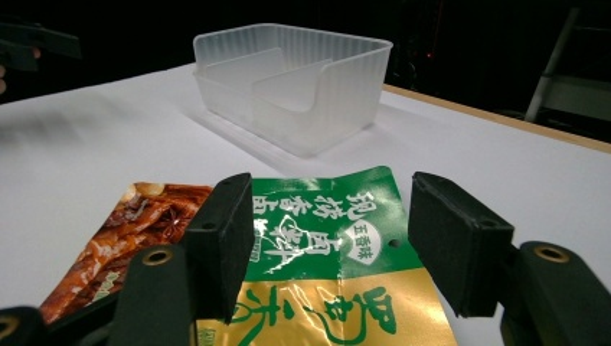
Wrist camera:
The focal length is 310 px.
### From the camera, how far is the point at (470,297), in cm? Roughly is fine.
Maybe 7 centimeters.

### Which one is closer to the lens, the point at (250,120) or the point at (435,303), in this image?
The nearer one is the point at (435,303).

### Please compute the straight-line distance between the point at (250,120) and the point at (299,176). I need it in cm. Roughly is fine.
That's roughly 11 centimeters.

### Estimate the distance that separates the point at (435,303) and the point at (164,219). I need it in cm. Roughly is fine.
Roughly 19 centimeters.

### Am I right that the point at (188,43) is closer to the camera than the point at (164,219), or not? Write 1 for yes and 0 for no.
0

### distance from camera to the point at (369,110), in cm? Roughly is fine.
The depth is 36 centimeters.

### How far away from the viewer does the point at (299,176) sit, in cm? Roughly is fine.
Looks like 30 centimeters.

